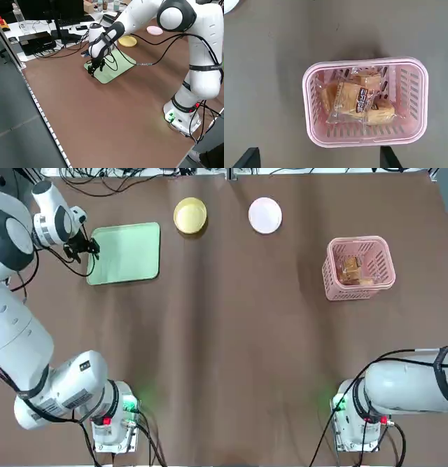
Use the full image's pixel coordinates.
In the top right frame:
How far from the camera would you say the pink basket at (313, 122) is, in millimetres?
About 489 mm from the camera.
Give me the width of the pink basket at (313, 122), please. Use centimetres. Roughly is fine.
I'd say 19 cm.
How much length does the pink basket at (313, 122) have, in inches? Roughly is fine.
close to 10 in
